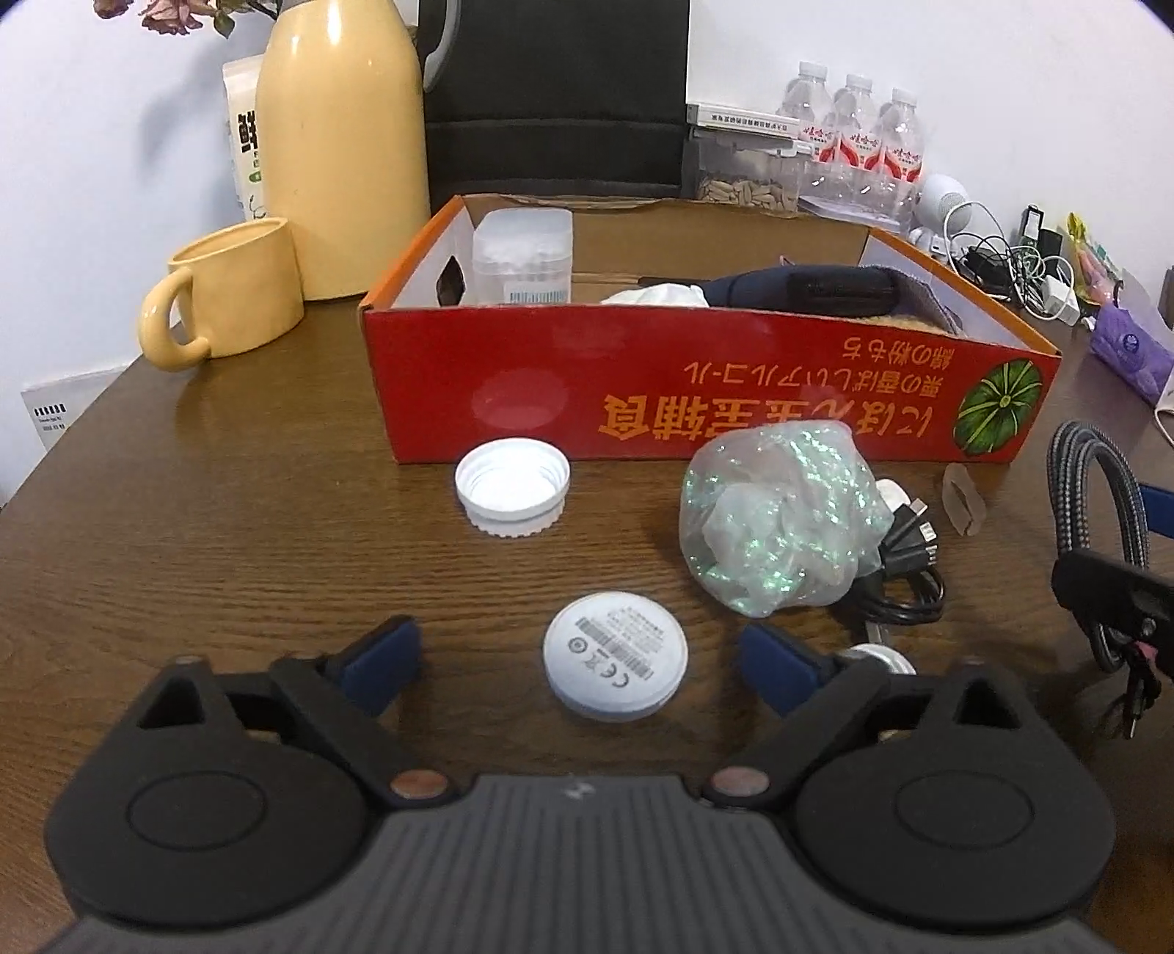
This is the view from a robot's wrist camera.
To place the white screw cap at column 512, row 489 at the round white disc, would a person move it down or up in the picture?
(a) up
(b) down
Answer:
b
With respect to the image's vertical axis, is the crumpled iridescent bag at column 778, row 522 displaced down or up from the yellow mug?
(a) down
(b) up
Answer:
a
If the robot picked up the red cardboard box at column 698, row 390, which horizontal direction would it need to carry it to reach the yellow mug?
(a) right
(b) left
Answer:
b
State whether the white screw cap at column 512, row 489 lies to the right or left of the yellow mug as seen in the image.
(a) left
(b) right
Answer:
b
